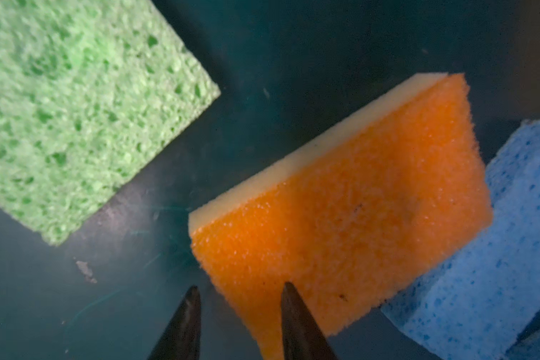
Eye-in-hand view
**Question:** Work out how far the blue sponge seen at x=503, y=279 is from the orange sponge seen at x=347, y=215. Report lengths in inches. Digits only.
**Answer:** 4.4

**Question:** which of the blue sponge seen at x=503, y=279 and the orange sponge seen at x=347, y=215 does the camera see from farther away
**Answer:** blue sponge

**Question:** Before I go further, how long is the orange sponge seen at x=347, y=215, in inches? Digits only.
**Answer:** 4.3

